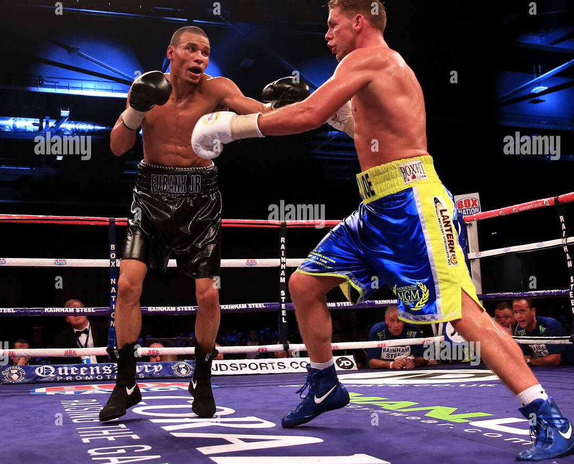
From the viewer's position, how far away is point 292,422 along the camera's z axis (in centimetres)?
175

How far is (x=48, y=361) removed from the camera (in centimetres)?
733

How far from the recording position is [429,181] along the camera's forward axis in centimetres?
157

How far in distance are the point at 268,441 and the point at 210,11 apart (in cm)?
487

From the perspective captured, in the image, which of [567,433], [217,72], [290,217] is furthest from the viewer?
[290,217]

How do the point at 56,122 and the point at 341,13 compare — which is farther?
the point at 56,122

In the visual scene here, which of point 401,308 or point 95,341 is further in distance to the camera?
point 95,341

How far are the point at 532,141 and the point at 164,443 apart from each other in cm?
859

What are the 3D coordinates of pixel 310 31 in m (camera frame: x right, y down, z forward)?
(0.24, -2.05, 6.12)

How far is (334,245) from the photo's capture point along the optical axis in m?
1.83

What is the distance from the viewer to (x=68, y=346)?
410 cm

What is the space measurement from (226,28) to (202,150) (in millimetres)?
4912

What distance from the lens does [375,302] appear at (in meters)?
4.12

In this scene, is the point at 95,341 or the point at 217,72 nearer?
the point at 95,341

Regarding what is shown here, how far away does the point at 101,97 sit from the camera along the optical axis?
7275 mm

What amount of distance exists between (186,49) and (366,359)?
9.39 ft

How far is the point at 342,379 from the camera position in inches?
130

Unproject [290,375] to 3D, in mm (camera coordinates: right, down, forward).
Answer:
(22, 894, 3709)

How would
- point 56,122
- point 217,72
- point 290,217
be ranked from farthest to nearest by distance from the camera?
point 290,217 → point 56,122 → point 217,72

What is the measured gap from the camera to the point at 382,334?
4379 millimetres

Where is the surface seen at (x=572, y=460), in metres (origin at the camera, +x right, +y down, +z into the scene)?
(0.59, 0.47, 1.22)

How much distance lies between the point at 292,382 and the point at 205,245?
4.37ft

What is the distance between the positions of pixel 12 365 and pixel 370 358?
7.53ft
